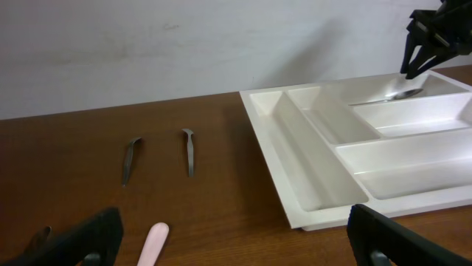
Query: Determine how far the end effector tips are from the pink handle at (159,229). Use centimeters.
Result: Roughly 21.8 centimeters.
